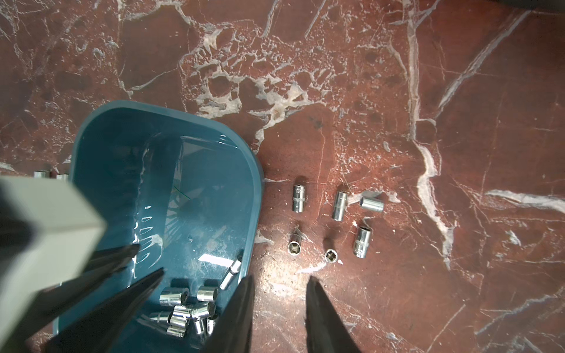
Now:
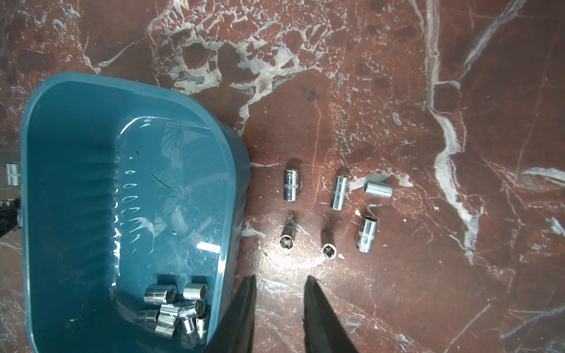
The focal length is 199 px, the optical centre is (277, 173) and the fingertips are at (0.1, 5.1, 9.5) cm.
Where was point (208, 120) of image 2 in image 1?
[240, 145]
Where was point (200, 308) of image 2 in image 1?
[211, 310]
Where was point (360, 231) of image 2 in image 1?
[357, 239]
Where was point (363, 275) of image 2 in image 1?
[359, 278]
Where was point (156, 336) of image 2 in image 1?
[166, 338]
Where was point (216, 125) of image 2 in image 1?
[247, 149]
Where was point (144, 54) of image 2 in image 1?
[174, 82]
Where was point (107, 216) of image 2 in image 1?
[128, 223]
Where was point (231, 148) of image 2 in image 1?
[257, 167]
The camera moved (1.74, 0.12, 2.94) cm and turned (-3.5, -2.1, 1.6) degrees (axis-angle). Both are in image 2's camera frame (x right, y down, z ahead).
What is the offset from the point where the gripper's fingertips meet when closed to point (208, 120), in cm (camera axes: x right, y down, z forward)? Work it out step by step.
Match in image 1: (240, 145)
Lens distortion: small
With the camera's turn undone = (240, 145) rotated by (3.5, 2.1, -1.6) degrees = (246, 134)
Disparity in x = 246 - 208 = 38 px
Pixels from centre = 246 - 277 = -31 px
Depth = (focal length * move right - pixels from centre * move ahead) / disparity = (199 * 1.74 - (-31) * 2.94) / 38 = (346.26 - (-91.14)) / 38 = 437.4 / 38 = 11.5 cm
Right of the camera: about -4.0 cm
Down from the camera: about -2.9 cm
From the fingertips = (right, down, depth) - fingertips = (-4.0, -2.9, 11.5) - (0.1, 5.1, 9.5) = (-4.1, -8.0, 2.0) cm
Between the fingers? no
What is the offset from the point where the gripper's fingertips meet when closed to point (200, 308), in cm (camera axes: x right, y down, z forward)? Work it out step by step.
Match in image 1: (211, 310)
Lens distortion: small
With the camera's turn undone = (211, 310) rotated by (3.5, 2.1, -1.6) degrees = (225, 293)
Disparity in x = 225 - 200 = 25 px
Pixels from centre = 225 - 277 = -52 px
Depth = (focal length * move right - pixels from centre * move ahead) / disparity = (199 * 1.74 - (-52) * 2.94) / 25 = (346.26 - (-152.88)) / 25 = 499.14 / 25 = 20.0 cm
Right of the camera: about -7.8 cm
Down from the camera: about 12.7 cm
From the fingertips = (right, down, depth) - fingertips = (-7.8, 12.7, 20.0) - (0.1, 5.1, 9.5) = (-7.9, 7.6, 10.5) cm
Between the fingers? no
